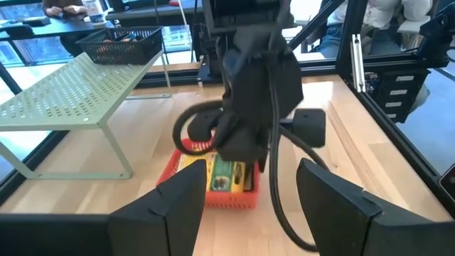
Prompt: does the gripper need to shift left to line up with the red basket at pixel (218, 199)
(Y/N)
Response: Y

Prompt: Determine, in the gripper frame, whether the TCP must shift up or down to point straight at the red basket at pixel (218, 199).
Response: It's down.

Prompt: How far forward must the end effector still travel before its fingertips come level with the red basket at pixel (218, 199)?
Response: Roughly 187 millimeters ahead of the tips.

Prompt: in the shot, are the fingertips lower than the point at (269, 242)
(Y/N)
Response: N.

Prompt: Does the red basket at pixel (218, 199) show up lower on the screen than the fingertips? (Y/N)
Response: Y.

